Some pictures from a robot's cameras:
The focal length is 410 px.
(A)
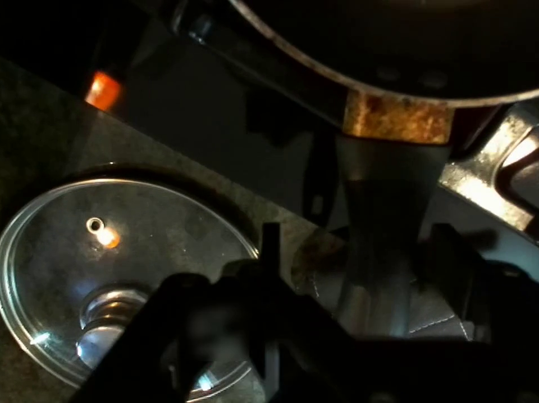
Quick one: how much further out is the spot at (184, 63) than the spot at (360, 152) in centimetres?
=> 8.2 cm
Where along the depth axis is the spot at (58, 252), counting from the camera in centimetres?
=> 28.9 cm
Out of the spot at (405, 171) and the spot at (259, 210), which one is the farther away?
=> the spot at (259, 210)
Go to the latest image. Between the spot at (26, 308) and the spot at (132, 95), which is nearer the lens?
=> the spot at (132, 95)
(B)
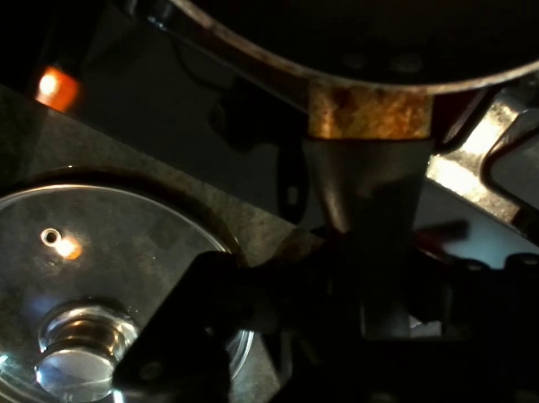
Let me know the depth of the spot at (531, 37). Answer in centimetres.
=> 13.5 cm
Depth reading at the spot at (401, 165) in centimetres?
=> 13.4 cm
